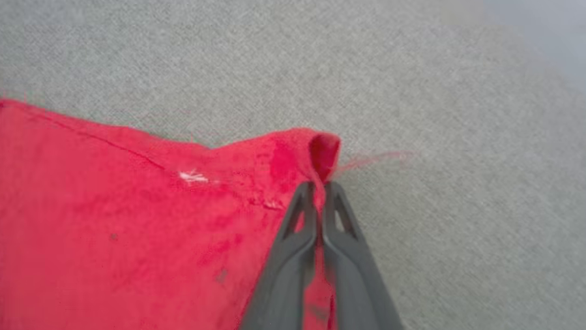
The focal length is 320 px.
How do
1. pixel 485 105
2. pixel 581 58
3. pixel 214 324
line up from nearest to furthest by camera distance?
pixel 214 324
pixel 485 105
pixel 581 58

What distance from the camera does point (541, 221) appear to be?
196 mm

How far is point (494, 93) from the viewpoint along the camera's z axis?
0.217m

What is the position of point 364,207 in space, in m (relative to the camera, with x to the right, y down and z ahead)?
(0.043, 0.025, 0.191)

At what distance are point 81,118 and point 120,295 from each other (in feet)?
0.349

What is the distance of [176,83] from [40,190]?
0.096 metres

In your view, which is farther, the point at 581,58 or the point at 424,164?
the point at 581,58

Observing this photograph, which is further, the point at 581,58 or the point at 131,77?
the point at 581,58

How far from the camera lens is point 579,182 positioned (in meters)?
0.206

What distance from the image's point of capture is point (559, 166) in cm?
20.8

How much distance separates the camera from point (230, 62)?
208 millimetres

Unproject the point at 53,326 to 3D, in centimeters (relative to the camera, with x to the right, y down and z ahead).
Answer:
(-12.5, 8.4, 16.8)

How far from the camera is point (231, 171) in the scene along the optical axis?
0.182 m

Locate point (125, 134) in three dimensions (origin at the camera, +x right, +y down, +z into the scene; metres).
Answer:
(-0.098, -0.018, 0.194)

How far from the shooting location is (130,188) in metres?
0.185

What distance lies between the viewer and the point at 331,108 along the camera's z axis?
0.204 meters

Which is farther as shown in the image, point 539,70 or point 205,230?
point 539,70

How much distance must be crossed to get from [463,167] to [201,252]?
168 millimetres

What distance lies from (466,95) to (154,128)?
0.671 ft

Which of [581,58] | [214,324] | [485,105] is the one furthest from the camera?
[581,58]

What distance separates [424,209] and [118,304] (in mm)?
181

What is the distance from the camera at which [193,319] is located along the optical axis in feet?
0.558

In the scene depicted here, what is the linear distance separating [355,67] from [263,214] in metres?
0.115
